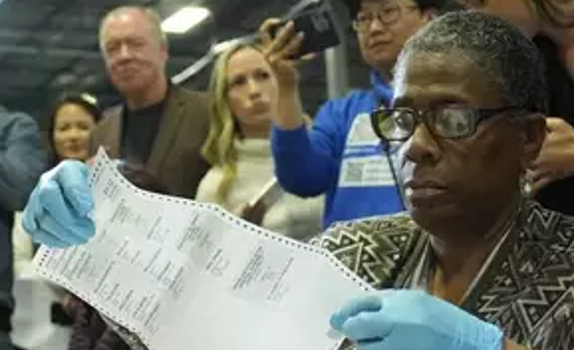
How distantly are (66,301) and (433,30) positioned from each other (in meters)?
1.11

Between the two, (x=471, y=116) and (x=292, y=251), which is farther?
(x=471, y=116)

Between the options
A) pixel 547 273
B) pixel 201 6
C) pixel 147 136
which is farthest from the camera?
pixel 201 6

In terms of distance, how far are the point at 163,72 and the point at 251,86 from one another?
11.5 inches

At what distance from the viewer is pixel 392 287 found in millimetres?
1435

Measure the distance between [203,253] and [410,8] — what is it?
120 cm

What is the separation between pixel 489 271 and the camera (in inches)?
52.7

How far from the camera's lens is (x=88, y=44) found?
426 inches

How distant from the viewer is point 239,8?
9739 millimetres

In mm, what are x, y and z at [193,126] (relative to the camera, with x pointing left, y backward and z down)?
(246, -2839, -128)

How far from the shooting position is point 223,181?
265 cm

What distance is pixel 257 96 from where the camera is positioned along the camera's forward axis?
9.02ft

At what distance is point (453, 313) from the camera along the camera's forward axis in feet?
3.57

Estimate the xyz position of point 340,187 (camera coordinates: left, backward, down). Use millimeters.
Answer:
(-110, -2277, 27)

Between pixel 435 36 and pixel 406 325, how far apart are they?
1.50ft

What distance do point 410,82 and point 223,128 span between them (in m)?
1.41

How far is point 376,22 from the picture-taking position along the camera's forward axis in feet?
7.47

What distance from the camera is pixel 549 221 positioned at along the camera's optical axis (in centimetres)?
137

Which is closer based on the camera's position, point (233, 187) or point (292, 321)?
point (292, 321)

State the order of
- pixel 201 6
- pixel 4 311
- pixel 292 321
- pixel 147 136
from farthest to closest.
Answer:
pixel 201 6
pixel 147 136
pixel 4 311
pixel 292 321

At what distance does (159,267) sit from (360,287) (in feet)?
0.84

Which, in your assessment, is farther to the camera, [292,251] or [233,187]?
[233,187]

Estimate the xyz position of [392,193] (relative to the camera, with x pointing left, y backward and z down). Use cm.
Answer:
(-21, -220, 4)
